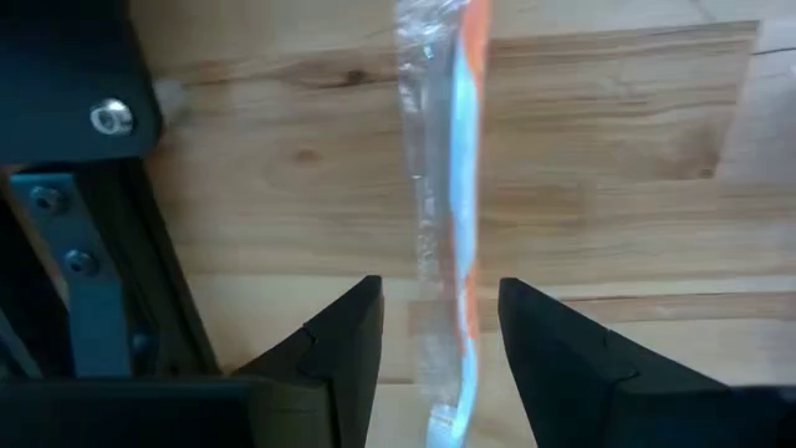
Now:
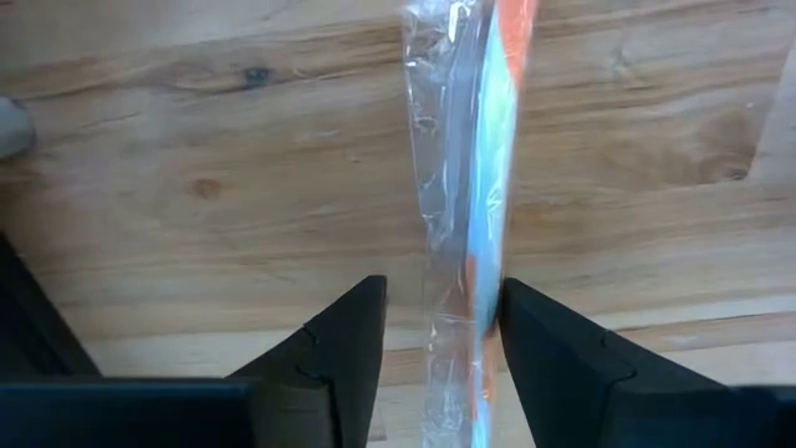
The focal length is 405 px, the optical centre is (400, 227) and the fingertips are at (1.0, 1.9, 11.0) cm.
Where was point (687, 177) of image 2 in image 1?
[667, 173]
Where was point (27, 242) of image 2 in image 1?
[166, 190]
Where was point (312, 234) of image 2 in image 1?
[382, 198]
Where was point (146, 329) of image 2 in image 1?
[241, 268]
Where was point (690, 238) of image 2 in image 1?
[671, 222]
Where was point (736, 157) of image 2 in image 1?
[706, 160]
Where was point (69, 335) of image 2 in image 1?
[179, 270]
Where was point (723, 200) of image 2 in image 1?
[696, 194]
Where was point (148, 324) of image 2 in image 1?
[244, 264]
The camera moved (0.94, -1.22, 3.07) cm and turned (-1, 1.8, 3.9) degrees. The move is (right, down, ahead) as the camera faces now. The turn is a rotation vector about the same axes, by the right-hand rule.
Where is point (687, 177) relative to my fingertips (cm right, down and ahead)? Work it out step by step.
Match in image 1: (667, 173)
Lens distortion: small
Corrected for the turn = (667, 173) rotated by (1, -1.8, -3.9) degrees = (645, 150)
Shift in x = 645 - 687 = -42 px
Pixels from centre = 645 - 400 = 245 px
Depth = (focal length × move right - pixels from centre × move ahead) / shift = (405 × 0.94 - 245 × 3.07) / (-42) = (380.7 - 752.15) / (-42) = -371.45 / (-42) = 8.8 cm
Right of the camera = (x - centre x) × depth / focal length = (687 - 400) × 8.8 / 405 = 6.2 cm
Down from the camera = (y - centre y) × depth / focal length = (177 - 227) × 8.8 / 405 = -1.1 cm
From the fingertips = (right, down, depth) - fingertips = (6.2, -1.1, 8.8) - (1.0, 1.9, 11.0) = (5.2, -3.0, -2.2) cm
Between the fingers? no
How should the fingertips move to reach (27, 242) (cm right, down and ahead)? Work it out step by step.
Match in image 1: (166, 190)
Lens distortion: small
Corrected for the turn = (166, 190) rotated by (1, -1.8, -3.9) degrees = (146, 199)
Shift in x = 146 - 27 = 119 px
Pixels from centre = 146 - 400 = -254 px
Depth = (focal length × move right - pixels from centre × move ahead) / shift = (405 × 0.94 - (-254) × 3.07) / 119 = (380.7 - (-779.78)) / 119 = 1160.48 / 119 = 9.8 cm
Right of the camera = (x - centre x) × depth / focal length = (27 - 400) × 9.8 / 405 = -9.0 cm
Down from the camera = (y - centre y) × depth / focal length = (242 - 227) × 9.8 / 405 = 0.4 cm
From the fingertips = (right, down, depth) - fingertips = (-9.0, 0.4, 9.8) - (1.0, 1.9, 11.0) = (-10.0, -1.5, -1.2) cm
Between the fingers? no
